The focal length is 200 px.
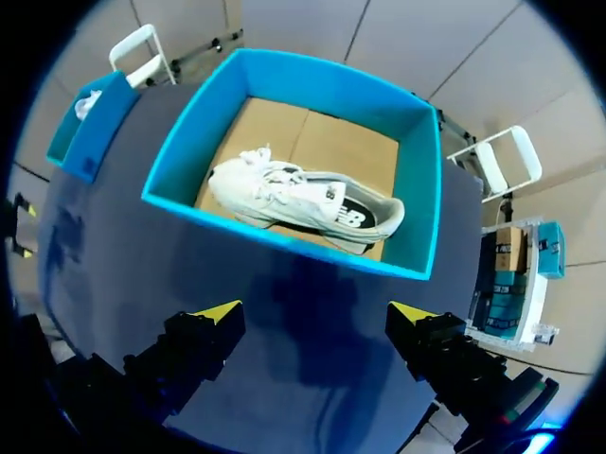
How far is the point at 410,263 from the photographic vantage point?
260 mm

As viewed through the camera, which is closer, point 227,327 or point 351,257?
point 227,327

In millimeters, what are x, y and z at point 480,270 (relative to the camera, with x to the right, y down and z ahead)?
(1163, 272, 1039)

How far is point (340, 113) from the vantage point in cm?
35.9

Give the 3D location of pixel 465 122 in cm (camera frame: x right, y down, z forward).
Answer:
(153.4, -113.6, 138.4)

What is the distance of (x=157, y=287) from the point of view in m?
0.283

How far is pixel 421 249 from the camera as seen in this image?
0.243 meters

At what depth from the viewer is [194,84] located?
0.342 meters

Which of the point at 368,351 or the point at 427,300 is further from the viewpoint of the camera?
the point at 427,300

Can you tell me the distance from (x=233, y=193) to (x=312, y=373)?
0.342m

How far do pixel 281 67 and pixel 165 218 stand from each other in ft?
1.159

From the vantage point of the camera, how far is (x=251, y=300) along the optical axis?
0.312m

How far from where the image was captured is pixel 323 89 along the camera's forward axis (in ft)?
0.989

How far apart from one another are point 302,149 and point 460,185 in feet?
1.359

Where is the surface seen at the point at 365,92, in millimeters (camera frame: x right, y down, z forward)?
(88, -250, 283)

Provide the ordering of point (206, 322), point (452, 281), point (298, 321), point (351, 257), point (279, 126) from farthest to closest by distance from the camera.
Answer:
1. point (452, 281)
2. point (279, 126)
3. point (298, 321)
4. point (351, 257)
5. point (206, 322)

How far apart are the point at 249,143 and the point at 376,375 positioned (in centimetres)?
53.2

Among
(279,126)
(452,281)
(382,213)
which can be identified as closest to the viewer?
(382,213)

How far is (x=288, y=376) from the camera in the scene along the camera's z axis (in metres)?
0.301

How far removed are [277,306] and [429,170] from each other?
0.330 metres

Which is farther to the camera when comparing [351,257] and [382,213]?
[382,213]

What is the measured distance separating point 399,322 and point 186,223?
1.181 ft

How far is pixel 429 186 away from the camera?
255mm
